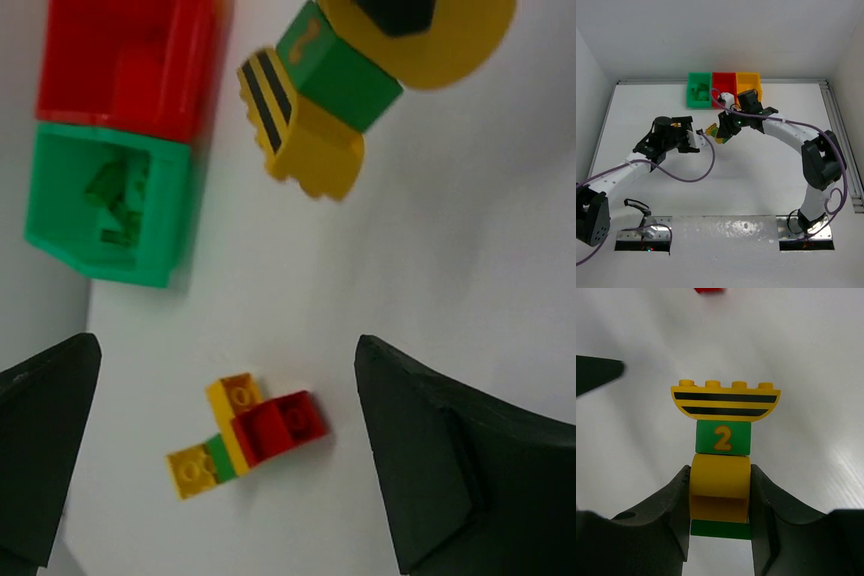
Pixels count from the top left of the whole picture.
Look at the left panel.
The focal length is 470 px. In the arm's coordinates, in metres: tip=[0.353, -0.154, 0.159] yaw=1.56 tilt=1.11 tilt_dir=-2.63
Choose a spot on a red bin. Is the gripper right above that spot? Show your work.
Red bin: pixel (132, 60)
Spot straight below the gripper: (435, 324)
Gap right in the picture ≈ -0.301 m
Gap up in the picture ≈ 0.255 m
Picture right, in the arm's axes = (cos(yaw), sin(yaw)) = (cos(1.56), sin(1.56)) = (0.011, 1.000)
Picture up, in the arm's axes = (-sin(yaw), cos(yaw)) = (-1.000, 0.011)
Move = gap right × picture right + gap up × picture up = -0.301 × (0.011, 1.000) + 0.255 × (-1.000, 0.011) = (-0.258, -0.298) m
Goal = tip + move = (0.353, -0.154) + (-0.258, -0.298) = (0.095, -0.452) m
Distance to move = √((-0.258)² + (-0.298)²) = 0.394 m
Lined up (within 0.02 m)? 0.394 ≥ 0.02, so no
